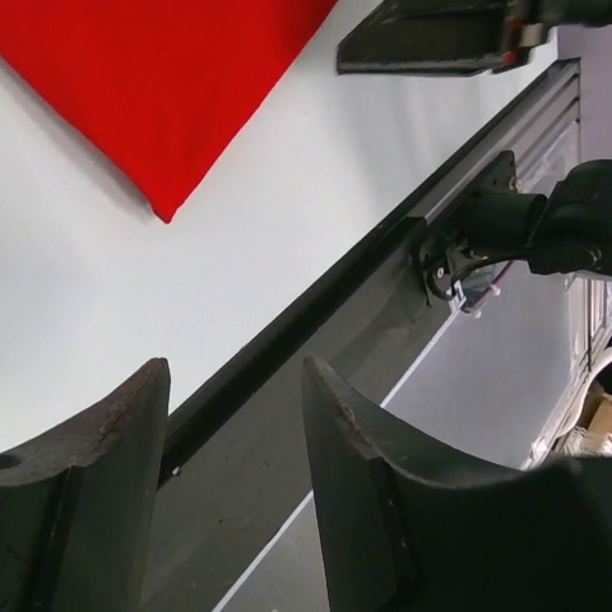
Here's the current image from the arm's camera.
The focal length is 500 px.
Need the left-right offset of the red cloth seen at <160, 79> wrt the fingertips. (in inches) 1.5in left.
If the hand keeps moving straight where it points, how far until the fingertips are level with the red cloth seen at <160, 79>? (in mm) 166mm.
